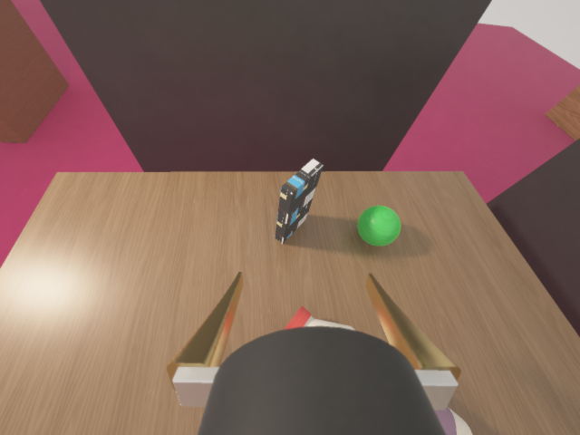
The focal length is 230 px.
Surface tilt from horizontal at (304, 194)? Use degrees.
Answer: 90 deg
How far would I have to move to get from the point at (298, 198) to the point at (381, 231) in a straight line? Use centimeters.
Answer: 12.3 centimetres
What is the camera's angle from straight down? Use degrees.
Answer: 33 deg
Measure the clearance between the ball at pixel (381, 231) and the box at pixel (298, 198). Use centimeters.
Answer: 7.1 centimetres
